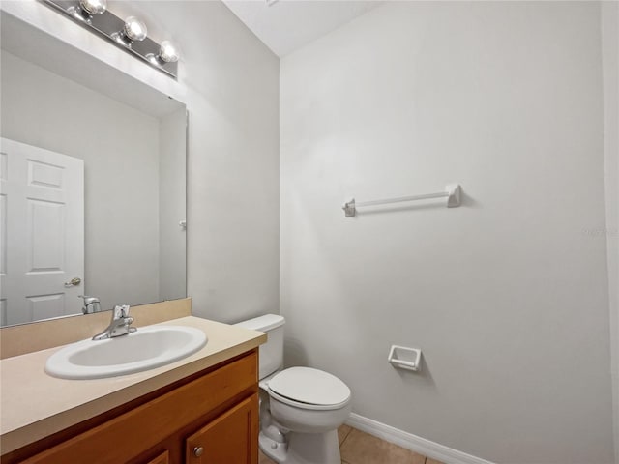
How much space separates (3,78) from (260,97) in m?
1.30

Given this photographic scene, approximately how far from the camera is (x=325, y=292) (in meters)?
1.81

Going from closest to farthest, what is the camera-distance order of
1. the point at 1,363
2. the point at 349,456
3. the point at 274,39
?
the point at 1,363
the point at 349,456
the point at 274,39

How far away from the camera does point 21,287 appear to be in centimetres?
88

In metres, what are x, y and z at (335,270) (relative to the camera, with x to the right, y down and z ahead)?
(0.17, 0.25, 1.77)

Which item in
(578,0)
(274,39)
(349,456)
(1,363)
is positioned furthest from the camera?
(274,39)

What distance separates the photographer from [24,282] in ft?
2.92

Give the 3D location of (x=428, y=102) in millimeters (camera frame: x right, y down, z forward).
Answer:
(660, -714, 1475)

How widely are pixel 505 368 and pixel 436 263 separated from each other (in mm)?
565

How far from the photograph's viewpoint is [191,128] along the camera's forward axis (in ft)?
4.70

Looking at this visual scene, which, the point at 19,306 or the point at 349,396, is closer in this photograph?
the point at 19,306

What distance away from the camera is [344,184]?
1.75 meters

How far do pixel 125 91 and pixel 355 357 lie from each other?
186 centimetres

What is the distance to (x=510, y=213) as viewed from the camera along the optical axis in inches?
49.6

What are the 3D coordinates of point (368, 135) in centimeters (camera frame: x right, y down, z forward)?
(37, -60, 166)

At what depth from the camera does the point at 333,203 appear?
1.79 meters

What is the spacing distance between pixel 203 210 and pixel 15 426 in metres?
1.11

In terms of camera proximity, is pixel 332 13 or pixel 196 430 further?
pixel 332 13

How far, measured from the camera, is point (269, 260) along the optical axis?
1938mm

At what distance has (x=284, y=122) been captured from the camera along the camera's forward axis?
2.04 meters

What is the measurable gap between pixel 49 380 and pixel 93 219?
61 cm

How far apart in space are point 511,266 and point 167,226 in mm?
1663

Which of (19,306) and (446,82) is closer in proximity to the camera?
(19,306)
